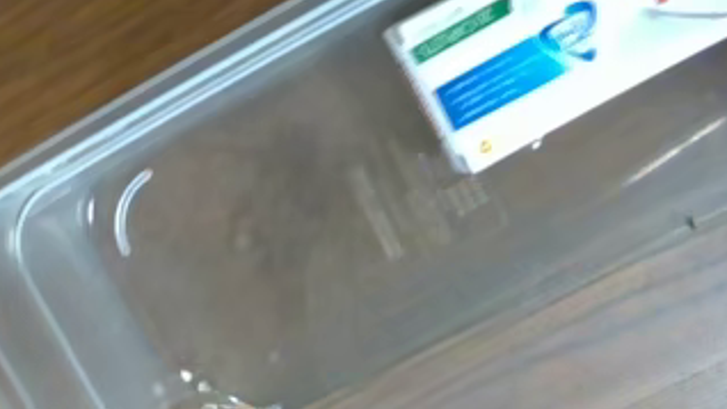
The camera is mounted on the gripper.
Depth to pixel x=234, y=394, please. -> Depth: 26.9 centimetres.
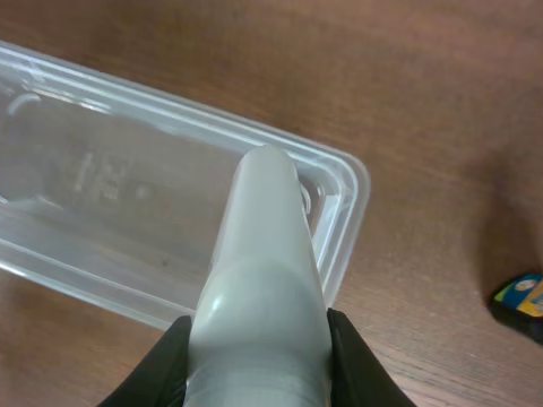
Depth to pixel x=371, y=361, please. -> Depth: 7.0 centimetres.
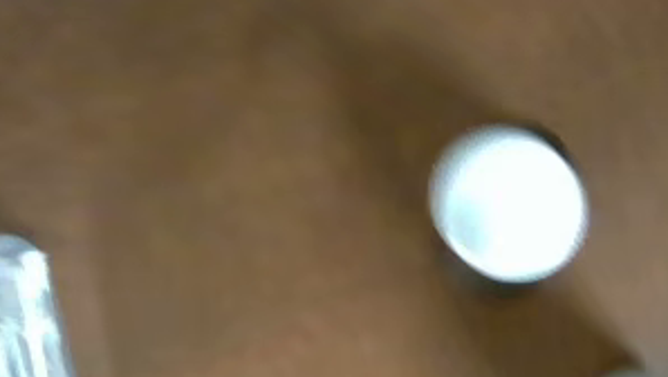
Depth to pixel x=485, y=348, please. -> Depth: 25.9 centimetres.
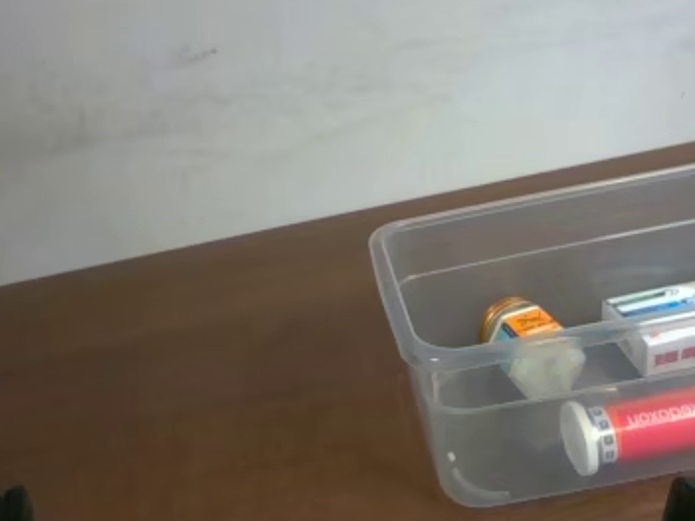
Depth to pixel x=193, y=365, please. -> Depth: 44.8 centimetres.
